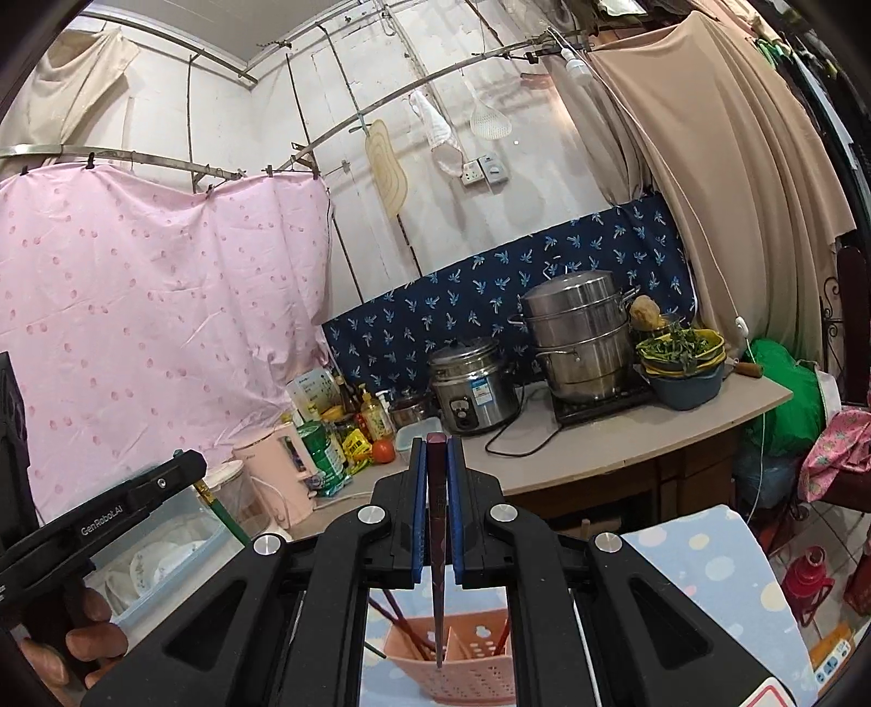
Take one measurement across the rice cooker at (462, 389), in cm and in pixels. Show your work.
True span ≈ 21.8 cm
Endpoints: (438, 397), (506, 375)
Span in the image = √((506 - 438)² + (397 - 375)²) = 71 px
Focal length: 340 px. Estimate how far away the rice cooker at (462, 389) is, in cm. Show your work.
Depth = focal length × true span / span in the image = 340 × 21.8 / 71 = 104.4 cm
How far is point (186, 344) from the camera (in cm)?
73.4
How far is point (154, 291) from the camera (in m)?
0.645
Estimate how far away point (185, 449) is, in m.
0.663
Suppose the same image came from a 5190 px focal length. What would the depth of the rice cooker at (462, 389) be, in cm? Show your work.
Depth = focal length × true span / span in the image = 5190 × 21.8 / 71 = 1593.5 cm
